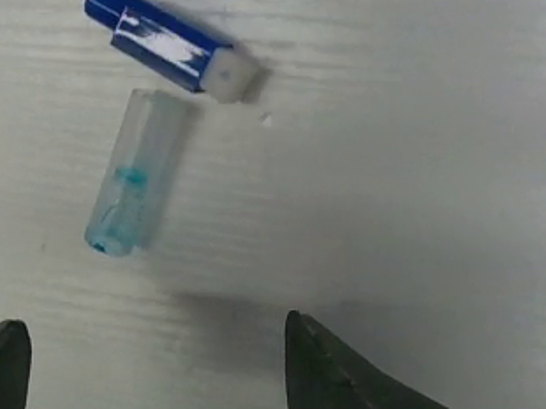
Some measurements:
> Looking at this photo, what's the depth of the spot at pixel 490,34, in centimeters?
The spot at pixel 490,34 sits about 14.2 centimeters away.
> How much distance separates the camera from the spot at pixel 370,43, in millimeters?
Estimated at 147 millimeters.
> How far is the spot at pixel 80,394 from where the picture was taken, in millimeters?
I'd say 180 millimeters.
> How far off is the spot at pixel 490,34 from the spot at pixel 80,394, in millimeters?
~130 millimeters
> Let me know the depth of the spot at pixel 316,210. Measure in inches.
It's 6.1 inches away.
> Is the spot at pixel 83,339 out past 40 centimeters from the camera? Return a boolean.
false
